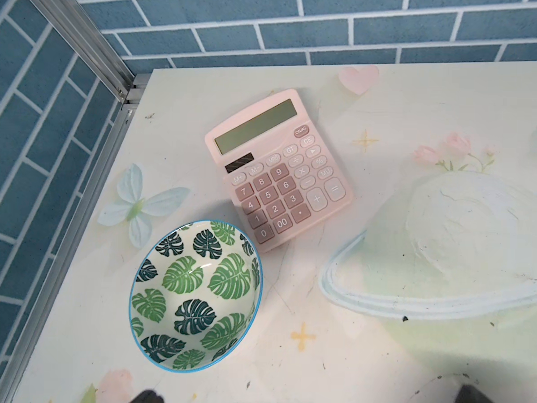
In the real world, how wide is the pink calculator? No need to be exact. Tell me briefly.
Answer:
I'd estimate 12 centimeters.
What's the camera depth reading for the pink calculator? No need to be exact. Tell me briefly.
Answer:
Its depth is about 33 centimeters.
If you measured straight from the pink calculator near 285,180 to the leaf-print bowl near 198,281 with a ruler, what would you get? No need to be exact. Tell me briefly.
Answer:
It comes to 13 centimeters.
